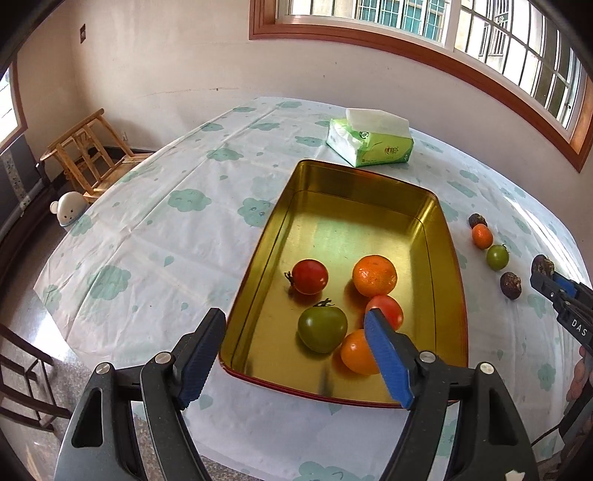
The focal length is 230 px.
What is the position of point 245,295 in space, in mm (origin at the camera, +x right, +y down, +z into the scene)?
(-36, 32, 159)

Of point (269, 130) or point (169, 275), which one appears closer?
point (169, 275)

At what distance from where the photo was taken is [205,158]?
340mm

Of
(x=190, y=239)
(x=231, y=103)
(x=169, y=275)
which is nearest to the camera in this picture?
(x=169, y=275)

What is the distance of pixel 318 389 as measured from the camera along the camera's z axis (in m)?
0.152

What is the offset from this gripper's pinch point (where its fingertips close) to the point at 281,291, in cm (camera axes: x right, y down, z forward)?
(-1.2, 0.1, 7.3)

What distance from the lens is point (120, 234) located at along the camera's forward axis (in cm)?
23.3

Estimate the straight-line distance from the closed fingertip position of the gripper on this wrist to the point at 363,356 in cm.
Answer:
6.2

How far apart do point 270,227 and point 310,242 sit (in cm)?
6.1

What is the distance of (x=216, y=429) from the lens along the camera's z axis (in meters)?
0.126

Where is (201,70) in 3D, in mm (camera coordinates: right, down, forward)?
(-459, -884, 782)

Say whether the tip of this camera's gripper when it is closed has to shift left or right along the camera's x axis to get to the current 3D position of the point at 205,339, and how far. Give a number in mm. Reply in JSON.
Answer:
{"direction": "left", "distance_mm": 36}

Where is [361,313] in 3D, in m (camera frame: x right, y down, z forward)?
(0.060, 0.056, 0.195)

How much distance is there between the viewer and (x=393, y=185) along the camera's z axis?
9.77 inches

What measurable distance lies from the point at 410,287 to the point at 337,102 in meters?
0.801

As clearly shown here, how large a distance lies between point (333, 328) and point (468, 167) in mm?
559

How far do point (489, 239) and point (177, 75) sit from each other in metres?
1.421

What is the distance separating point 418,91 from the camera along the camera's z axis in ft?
1.866

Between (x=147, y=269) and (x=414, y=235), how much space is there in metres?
0.313

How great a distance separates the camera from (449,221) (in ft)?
0.927

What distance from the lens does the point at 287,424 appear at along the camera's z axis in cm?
13.4

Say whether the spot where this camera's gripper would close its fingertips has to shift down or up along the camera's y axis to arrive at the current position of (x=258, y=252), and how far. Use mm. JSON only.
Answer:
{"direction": "up", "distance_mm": 34}

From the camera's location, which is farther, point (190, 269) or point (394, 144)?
point (394, 144)

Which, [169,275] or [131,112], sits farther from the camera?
[131,112]

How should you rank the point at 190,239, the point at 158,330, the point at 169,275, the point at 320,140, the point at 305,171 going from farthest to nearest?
the point at 320,140, the point at 305,171, the point at 190,239, the point at 169,275, the point at 158,330

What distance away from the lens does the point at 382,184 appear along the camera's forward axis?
0.827 ft

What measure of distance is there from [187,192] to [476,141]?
0.942m
